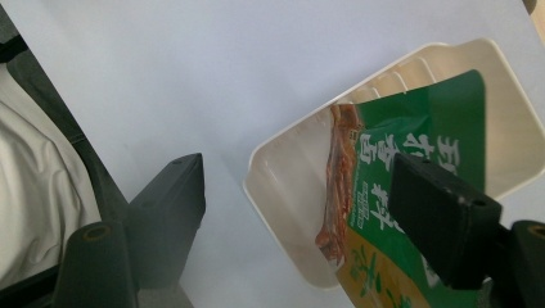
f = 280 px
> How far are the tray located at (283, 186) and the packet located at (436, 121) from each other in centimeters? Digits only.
21
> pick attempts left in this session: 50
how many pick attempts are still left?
there are 50 pick attempts left.
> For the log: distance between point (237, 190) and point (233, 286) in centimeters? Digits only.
12
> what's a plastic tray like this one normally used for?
holding or carrying small items
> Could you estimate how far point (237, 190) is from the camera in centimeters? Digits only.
33
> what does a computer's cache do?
keeps often-used data quick to reach
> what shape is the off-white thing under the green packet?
it's roughly rectangular with rounded corners.
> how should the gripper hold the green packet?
gently, without crushing or tearing it
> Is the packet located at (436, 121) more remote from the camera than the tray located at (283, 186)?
no
